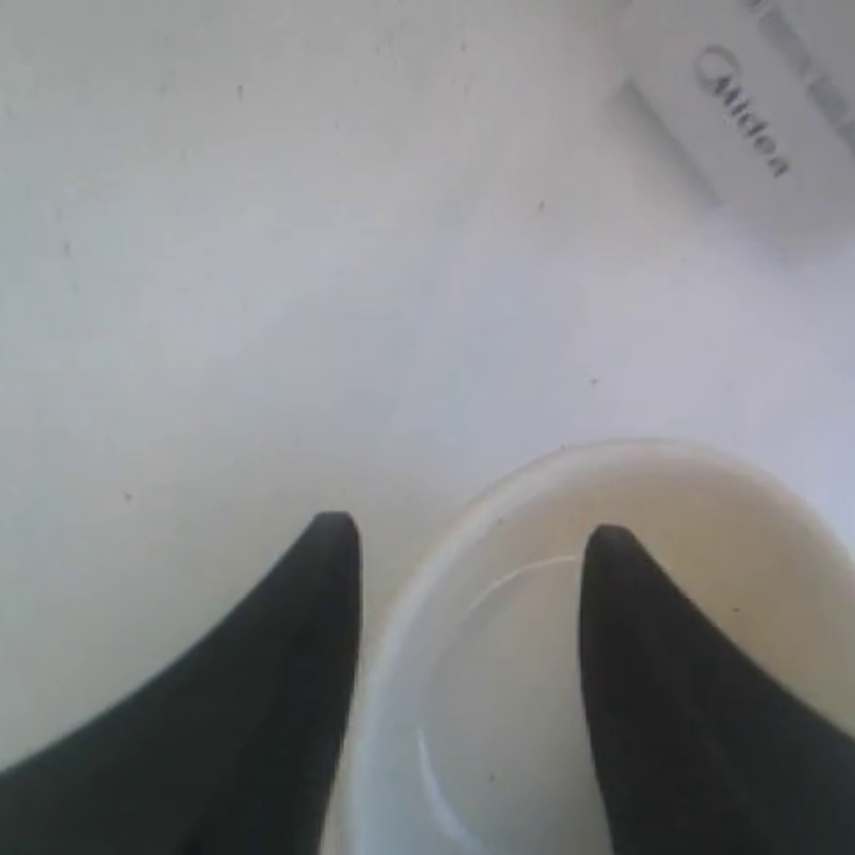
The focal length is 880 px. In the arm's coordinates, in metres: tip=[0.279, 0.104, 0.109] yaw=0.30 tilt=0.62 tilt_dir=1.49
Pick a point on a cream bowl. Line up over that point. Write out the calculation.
Cream bowl: pixel (724, 588)
Where the gripper would land: (376, 611)
Error right in the image ≈ 0.087 m
Error up in the image ≈ 0.007 m
Image right, in the arm's axes = (cos(yaw), sin(yaw)) = (cos(0.30), sin(0.30)) = (0.955, 0.296)
Image up, in the arm's axes = (-sin(yaw), cos(yaw)) = (-0.296, 0.955)
Move = error right · image right + error up · image up = 0.087 · (0.955, 0.296) + 0.007 · (-0.296, 0.955) = (0.081, 0.032) m
Target = tip + move = (0.279, 0.104) + (0.081, 0.032) = (0.360, 0.136) m
Length of the move = √(0.081² + 0.032²) = 0.087 m
Lined up before the move (within 0.02 m)? 0.087 ≥ 0.02, so no
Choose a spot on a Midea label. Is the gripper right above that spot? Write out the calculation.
Midea label: pixel (743, 111)
Where the gripper would land: (376, 611)
Error right in the image ≈ 0.080 m
Error up in the image ≈ 0.124 m
Image right, in the arm's axes = (cos(yaw), sin(yaw)) = (cos(0.30), sin(0.30)) = (0.955, 0.296)
Image up, in the arm's axes = (-sin(yaw), cos(yaw)) = (-0.296, 0.955)
Move = error right · image right + error up · image up = 0.080 · (0.955, 0.296) + 0.124 · (-0.296, 0.955) = (0.040, 0.142) m
Target = tip + move = (0.279, 0.104) + (0.040, 0.142) = (0.319, 0.246) m
Length of the move = √(0.040² + 0.142²) = 0.148 m
Lined up (within 0.02 m)? 0.148 ≥ 0.02, so no
